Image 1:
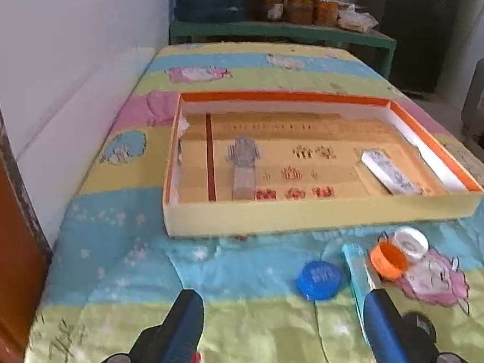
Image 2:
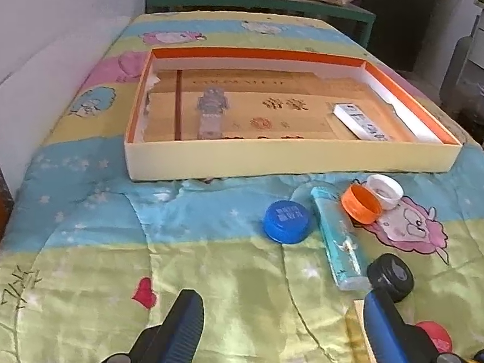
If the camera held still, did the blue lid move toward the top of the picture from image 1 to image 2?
yes
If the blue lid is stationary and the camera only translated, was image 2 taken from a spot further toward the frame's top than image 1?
no
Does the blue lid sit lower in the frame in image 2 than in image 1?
no
